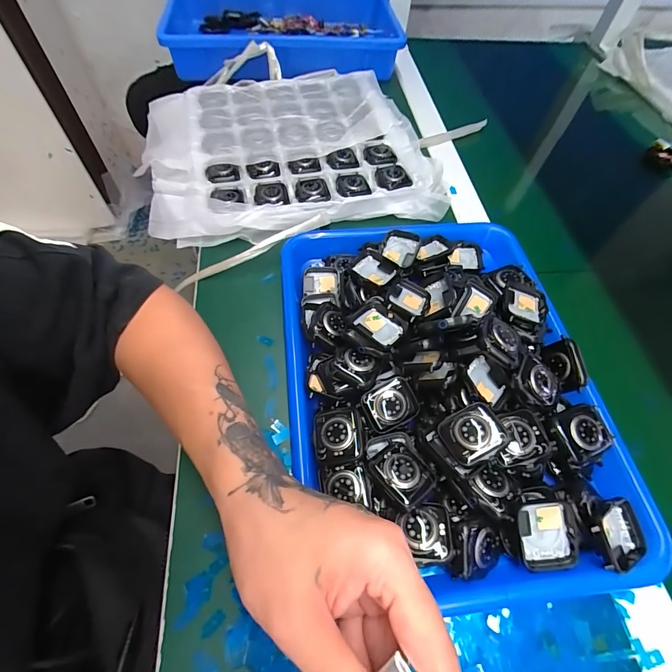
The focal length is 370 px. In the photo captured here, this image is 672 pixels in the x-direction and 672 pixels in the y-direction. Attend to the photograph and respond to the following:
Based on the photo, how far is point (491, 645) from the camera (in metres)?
0.23

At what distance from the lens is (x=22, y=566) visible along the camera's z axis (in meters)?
0.27

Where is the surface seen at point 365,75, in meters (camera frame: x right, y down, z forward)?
(0.045, -0.400, 0.564)

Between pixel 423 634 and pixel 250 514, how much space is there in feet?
0.29

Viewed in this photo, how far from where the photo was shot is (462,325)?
0.29 m

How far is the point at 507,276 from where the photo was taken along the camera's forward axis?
350 mm

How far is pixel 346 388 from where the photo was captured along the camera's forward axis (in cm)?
29.3

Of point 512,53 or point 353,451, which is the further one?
point 512,53

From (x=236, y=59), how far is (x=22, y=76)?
0.84 m

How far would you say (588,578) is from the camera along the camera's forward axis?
0.772ft

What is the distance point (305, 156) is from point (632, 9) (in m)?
0.70

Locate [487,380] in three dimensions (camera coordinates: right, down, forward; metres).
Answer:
(0.123, 0.036, 0.298)

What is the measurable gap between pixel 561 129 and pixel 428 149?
1.775 feet

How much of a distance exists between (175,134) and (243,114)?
0.324 ft

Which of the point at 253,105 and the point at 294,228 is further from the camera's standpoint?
the point at 253,105

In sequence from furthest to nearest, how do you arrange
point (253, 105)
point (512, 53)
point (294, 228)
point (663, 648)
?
point (512, 53), point (253, 105), point (294, 228), point (663, 648)

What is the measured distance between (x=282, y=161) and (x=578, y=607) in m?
0.51

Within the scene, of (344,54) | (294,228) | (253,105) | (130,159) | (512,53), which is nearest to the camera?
(294,228)

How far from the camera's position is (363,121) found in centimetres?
49.4

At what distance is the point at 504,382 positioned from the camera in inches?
11.87

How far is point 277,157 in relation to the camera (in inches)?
18.02

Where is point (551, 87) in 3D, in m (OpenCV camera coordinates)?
(0.483, -0.558, 0.824)
